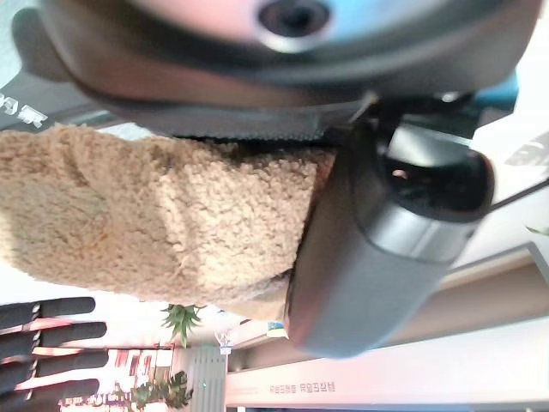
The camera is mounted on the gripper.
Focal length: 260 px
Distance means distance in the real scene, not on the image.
The vector from pixel (405, 312) to pixel (334, 326) has a length of 23 mm.
Relative to the camera, pixel (334, 326) sits at a depth of 87 mm.
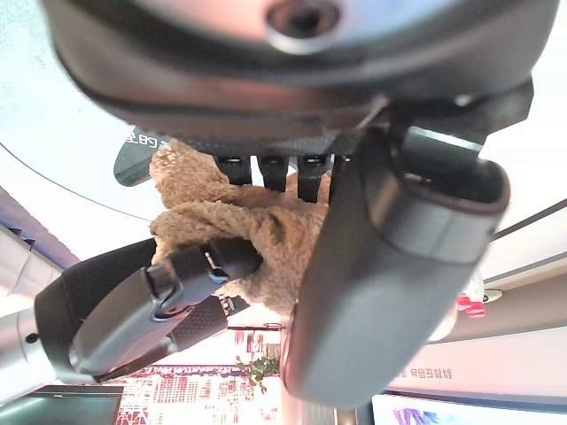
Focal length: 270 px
The vector from pixel (23, 127) to pixel (89, 154) has a length of 93 mm.
Relative to the camera, pixel (473, 164) sits at a depth of 59 mm.
